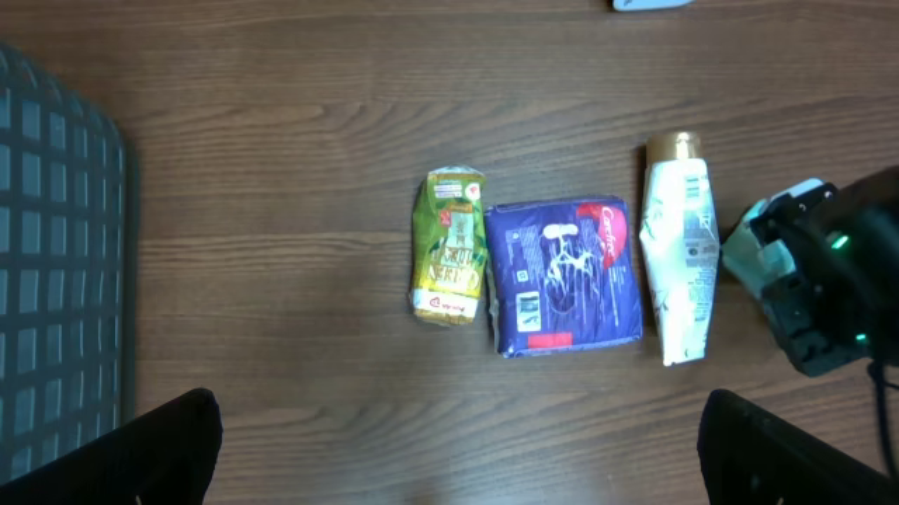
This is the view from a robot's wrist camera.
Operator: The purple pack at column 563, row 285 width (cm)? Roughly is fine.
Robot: 12
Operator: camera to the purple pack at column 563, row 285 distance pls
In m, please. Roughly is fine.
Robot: 0.38
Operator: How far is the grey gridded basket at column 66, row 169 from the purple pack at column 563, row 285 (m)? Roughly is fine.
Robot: 0.37
